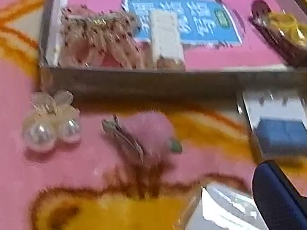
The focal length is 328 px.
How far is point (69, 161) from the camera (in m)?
0.23
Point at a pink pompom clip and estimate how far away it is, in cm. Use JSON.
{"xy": [145, 134], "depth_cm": 21.1}
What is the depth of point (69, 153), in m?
0.23
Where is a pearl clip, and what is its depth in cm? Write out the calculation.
Location: (50, 123)
Edges: (23, 124), (78, 121)
Size in the image = √((78 − 23)² + (124 − 121)²) = 55 px
Actual size ≈ 4.1 cm
Depth = focal length × actual size ÷ size in the image = 328 × 4.1 ÷ 55 = 24.5 cm
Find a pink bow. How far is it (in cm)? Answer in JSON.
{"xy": [95, 41], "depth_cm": 27.3}
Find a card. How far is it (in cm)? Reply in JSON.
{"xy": [281, 134], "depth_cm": 22.3}
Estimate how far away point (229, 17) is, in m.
0.36
